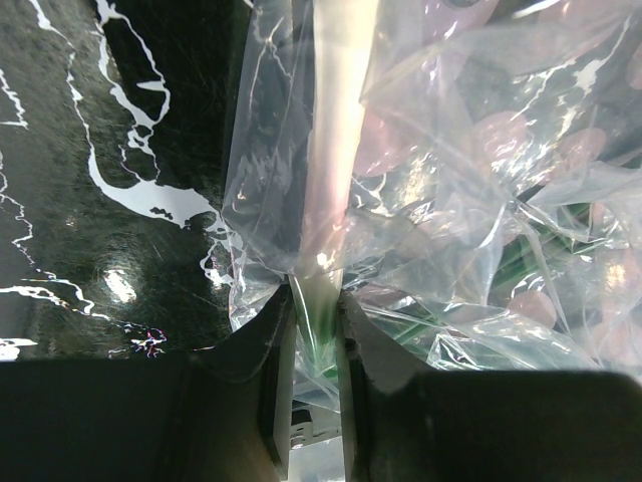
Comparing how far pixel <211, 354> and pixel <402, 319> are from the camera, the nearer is pixel <211, 354>.
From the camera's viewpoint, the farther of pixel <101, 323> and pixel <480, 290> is pixel <480, 290>.
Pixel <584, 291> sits 181 mm from the camera.
